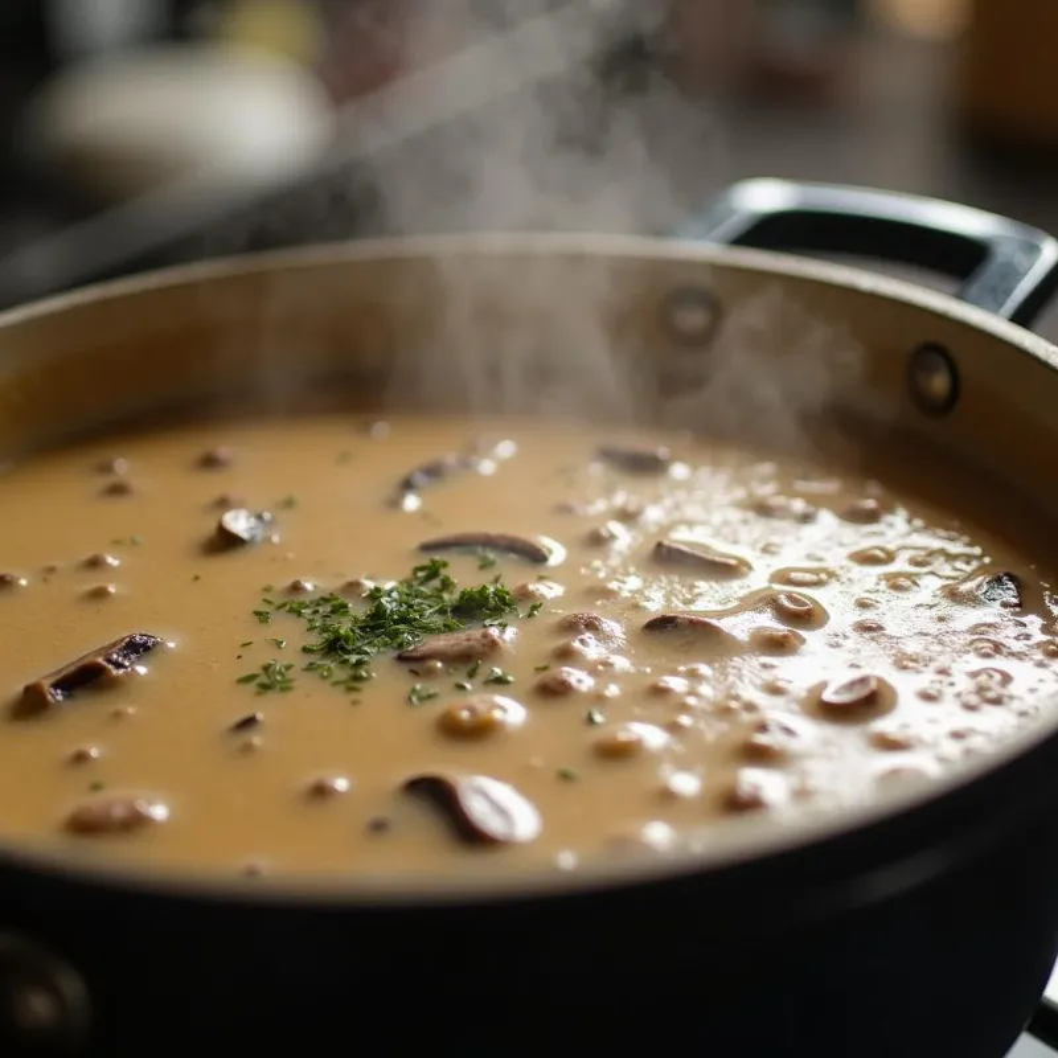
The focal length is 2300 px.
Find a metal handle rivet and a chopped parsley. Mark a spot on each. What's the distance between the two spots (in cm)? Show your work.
Metal handle rivet: pixel (933, 380), depth: about 52.7 cm
Chopped parsley: pixel (386, 627), depth: about 45.8 cm
Offset in the image plane: about 13.2 cm
Depth offset = 52.7 - 45.8 = 6.9 cm
Total distance = sqrt(offset in the image plane^2 + depth offset^2) = sqrt(13.2^2 + 6.9^2) = 14.9 cm
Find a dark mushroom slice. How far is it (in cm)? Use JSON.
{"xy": [85, 673], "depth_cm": 44.5}
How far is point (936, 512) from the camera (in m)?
0.511
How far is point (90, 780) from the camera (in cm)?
42.1
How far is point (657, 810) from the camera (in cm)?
40.2
